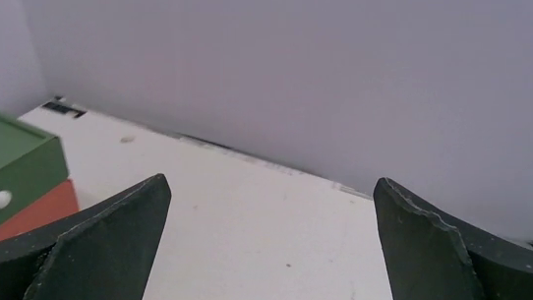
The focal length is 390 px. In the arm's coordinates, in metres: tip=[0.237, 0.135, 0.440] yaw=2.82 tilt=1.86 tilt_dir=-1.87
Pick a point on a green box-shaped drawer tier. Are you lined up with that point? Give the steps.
Green box-shaped drawer tier: pixel (18, 161)
Spot straight below the gripper: below the picture
Error right in the picture ~ -0.293 m
Error up in the picture ~ 0.244 m
Picture right, in the arm's axes = (cos(yaw), sin(yaw)) = (cos(2.82), sin(2.82)) = (-0.949, 0.316)
Picture up, in the arm's axes = (-sin(yaw), cos(yaw)) = (-0.316, -0.949)
Move = error right * picture right + error up * picture up = -0.293 * (-0.949, 0.316) + 0.244 * (-0.316, -0.949) = (0.201, -0.324) m
Goal = tip + move = (0.237, 0.135) + (0.201, -0.324) = (0.438, -0.189) m
Distance to move = sqrt(0.201**2 + (-0.324)**2) = 0.381 m
Lined up (within 0.02 m)? 0.381 >= 0.02, so no
